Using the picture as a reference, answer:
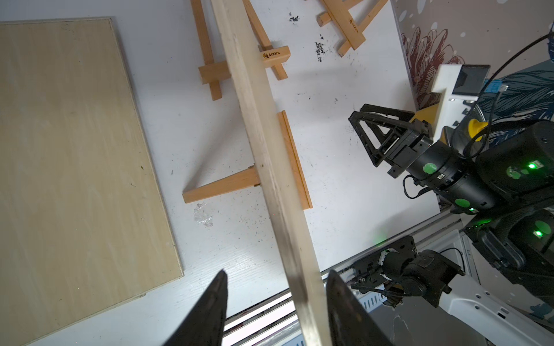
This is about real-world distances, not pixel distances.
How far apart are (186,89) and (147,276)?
329 millimetres

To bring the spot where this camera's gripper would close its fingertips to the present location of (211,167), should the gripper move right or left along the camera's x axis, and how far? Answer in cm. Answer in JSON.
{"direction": "left", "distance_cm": 13.0}

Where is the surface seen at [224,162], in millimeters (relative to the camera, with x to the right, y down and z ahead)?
(-106, -14, 400)

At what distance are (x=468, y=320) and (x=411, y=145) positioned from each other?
31.6 centimetres

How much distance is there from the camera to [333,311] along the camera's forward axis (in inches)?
3.29

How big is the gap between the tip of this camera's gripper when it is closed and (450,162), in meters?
0.29

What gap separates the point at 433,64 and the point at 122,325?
928mm

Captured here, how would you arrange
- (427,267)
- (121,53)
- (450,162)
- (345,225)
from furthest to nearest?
(345,225) > (427,267) > (121,53) > (450,162)

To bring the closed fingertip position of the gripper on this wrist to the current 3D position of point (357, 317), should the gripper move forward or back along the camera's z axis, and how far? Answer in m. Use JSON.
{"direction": "back", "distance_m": 0.029}

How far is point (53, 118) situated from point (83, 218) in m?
0.16

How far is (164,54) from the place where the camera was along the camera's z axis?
380 millimetres

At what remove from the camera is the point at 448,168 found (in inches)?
10.13

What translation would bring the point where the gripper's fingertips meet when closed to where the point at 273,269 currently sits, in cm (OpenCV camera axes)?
(-0.6, 15.0, 31.9)

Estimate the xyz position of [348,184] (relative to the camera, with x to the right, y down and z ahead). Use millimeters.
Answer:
(182, 36, 487)

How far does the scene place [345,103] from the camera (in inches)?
19.76

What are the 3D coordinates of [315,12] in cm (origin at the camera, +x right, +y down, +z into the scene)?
(10.0, -37.1, 49.2)

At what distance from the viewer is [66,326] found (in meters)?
0.30

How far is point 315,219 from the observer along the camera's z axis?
0.45 m

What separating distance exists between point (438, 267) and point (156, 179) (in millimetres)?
556

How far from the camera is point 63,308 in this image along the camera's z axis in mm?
299

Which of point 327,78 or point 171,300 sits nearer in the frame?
point 171,300

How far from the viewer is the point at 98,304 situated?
312 mm

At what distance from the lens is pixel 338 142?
486mm

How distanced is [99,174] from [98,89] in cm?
13.5

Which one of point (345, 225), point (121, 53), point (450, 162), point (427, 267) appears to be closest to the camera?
point (450, 162)

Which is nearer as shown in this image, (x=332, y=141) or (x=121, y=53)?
(x=121, y=53)
